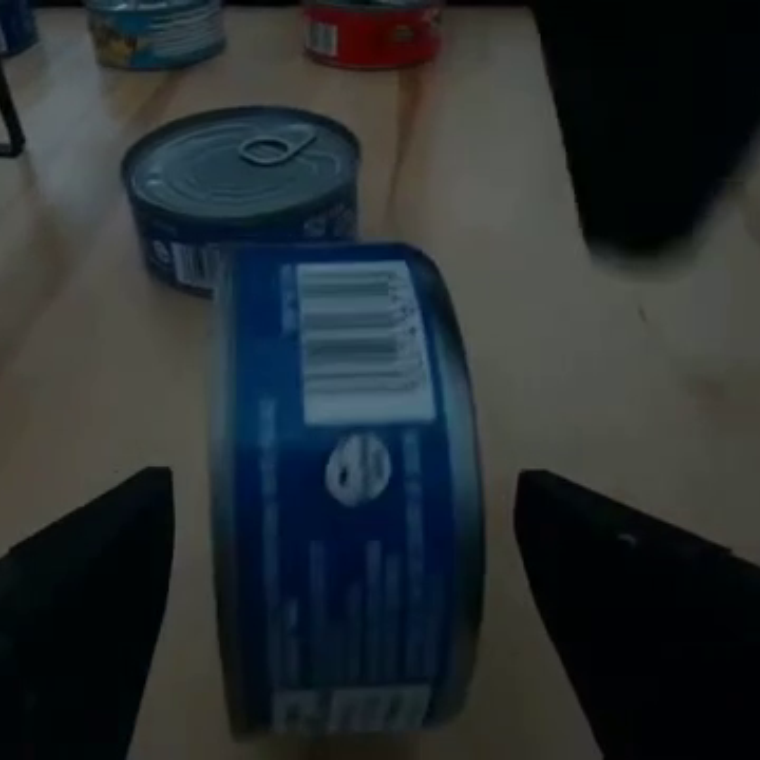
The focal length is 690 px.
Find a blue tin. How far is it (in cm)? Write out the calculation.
Position in the image: (153, 34)
Endpoints: (91, 34), (224, 34)
Size in the image = 224 - 91 = 133 px
True size: about 7.7 cm
Depth = focal length * true size / size in the image = 690 * 7.7 / 133 = 39.9 cm
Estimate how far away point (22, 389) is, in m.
0.21
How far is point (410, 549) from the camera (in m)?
0.08
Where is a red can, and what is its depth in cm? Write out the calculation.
Position in the image: (364, 34)
Endpoints: (307, 34), (438, 34)
Size in the image = 438 - 307 = 131 px
True size: about 7.2 cm
Depth = focal length * true size / size in the image = 690 * 7.2 / 131 = 37.9 cm
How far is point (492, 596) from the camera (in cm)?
15.3
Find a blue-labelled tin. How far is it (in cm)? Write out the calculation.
Position in the image: (345, 454)
Endpoints: (214, 492), (480, 483)
Size in the image = sqrt((480 - 214)^2 + (492 - 483)^2) = 266 px
True size: about 3.3 cm
Depth = focal length * true size / size in the image = 690 * 3.3 / 266 = 8.6 cm
